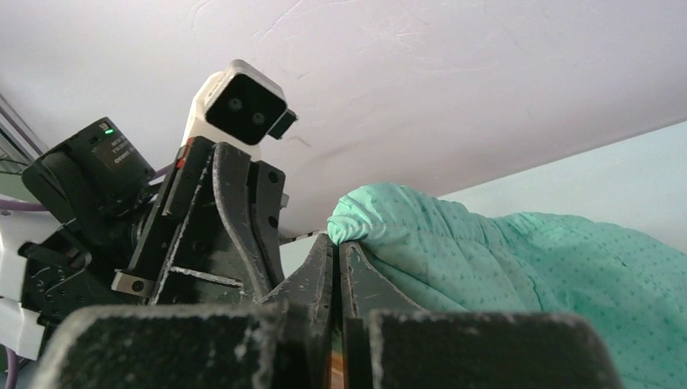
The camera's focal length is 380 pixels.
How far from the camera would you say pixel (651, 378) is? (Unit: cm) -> 22.3
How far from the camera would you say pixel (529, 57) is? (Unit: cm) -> 48.1
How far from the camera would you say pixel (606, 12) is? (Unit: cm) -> 44.8
